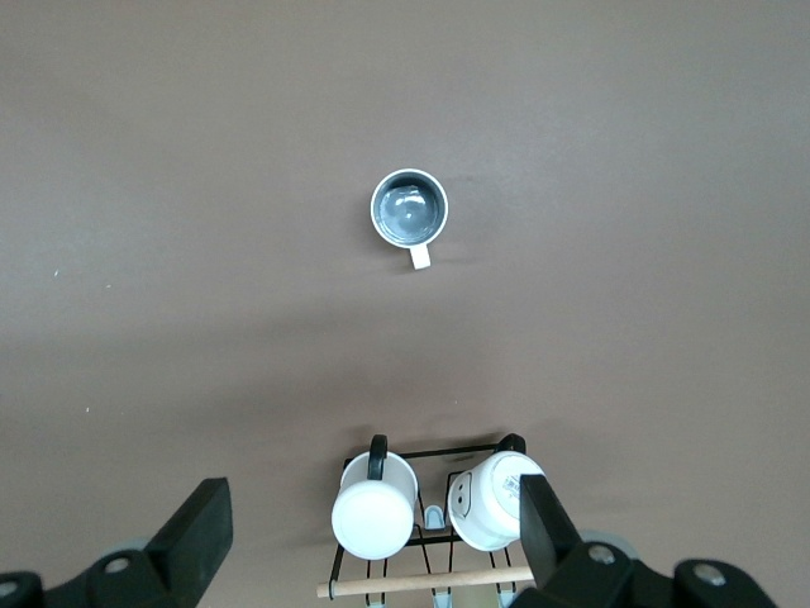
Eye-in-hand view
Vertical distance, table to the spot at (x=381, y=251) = 0.0 centimeters
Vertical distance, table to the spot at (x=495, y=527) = 15.3 centimeters
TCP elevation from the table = 46.6 centimeters
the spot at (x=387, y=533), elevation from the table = 15.5 centimeters
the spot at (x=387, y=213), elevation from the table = 2.3 centimeters
